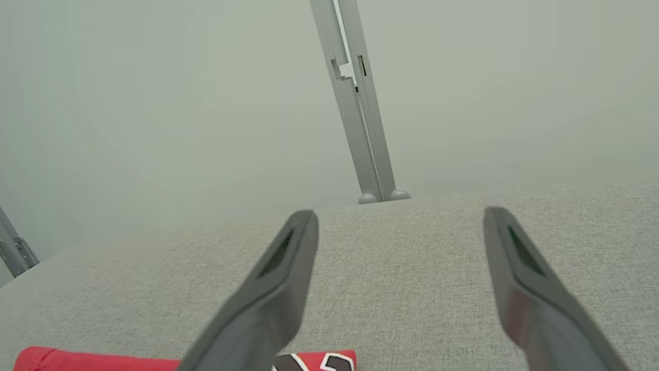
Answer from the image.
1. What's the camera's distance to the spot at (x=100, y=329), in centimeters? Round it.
about 41 cm
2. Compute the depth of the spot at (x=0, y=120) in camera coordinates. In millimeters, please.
about 1042 mm
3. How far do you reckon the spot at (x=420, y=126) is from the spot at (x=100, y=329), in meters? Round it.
about 0.56 m
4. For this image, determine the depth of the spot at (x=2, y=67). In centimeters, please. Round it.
about 96 cm
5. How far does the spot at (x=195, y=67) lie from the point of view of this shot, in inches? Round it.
about 33 in
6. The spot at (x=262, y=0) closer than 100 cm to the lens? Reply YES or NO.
YES
